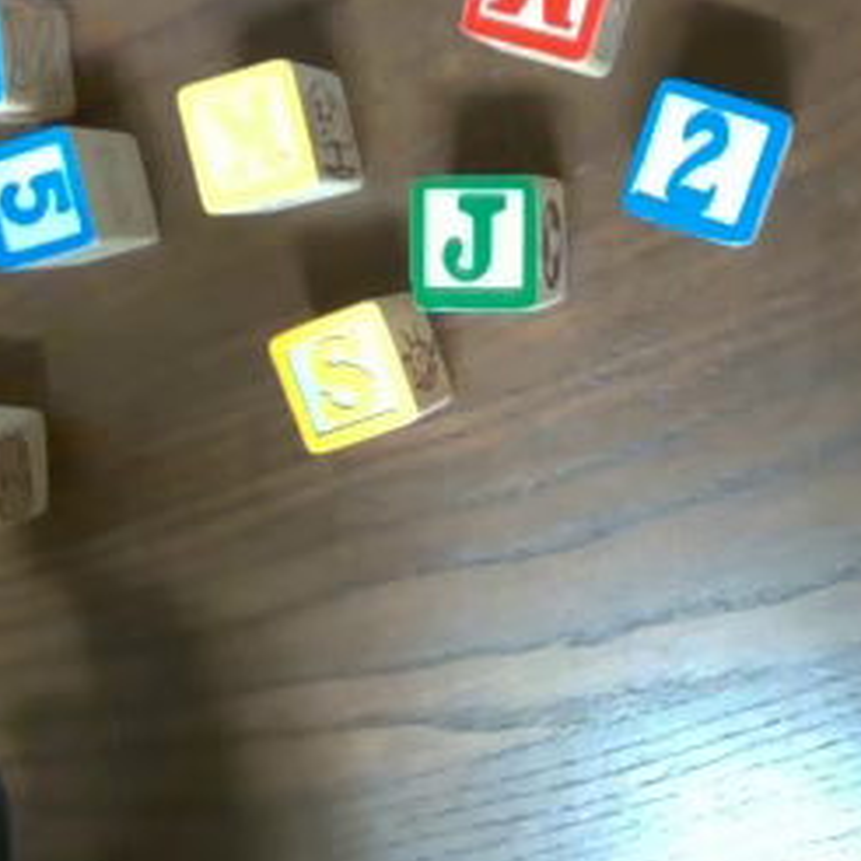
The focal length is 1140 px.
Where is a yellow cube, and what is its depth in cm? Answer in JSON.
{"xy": [358, 358], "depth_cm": 26.5}
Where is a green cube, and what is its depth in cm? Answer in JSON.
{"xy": [491, 264], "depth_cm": 25.5}
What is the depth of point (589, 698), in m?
0.30
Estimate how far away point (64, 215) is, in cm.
27.8
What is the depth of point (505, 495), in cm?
29.4
